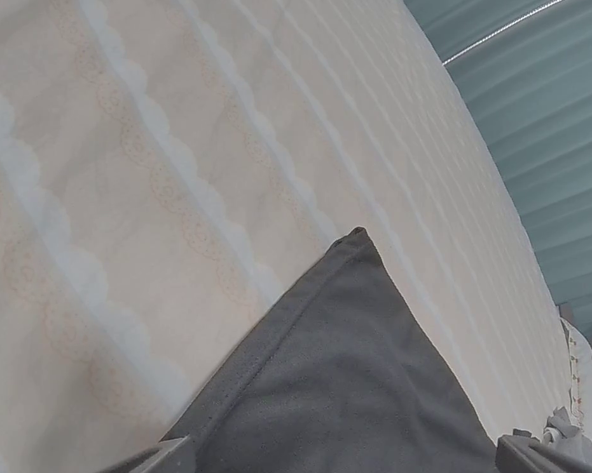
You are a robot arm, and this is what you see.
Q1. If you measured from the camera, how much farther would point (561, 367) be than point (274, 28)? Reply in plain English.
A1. Estimated 48.9 centimetres.

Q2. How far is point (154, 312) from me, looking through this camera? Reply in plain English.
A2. 13.9 centimetres from the camera.

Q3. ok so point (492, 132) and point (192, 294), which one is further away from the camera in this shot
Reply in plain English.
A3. Probably point (492, 132).

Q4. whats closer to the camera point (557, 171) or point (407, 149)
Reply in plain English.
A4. That's point (407, 149).

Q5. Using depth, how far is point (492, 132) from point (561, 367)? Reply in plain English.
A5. My estimate is 101.9 centimetres.

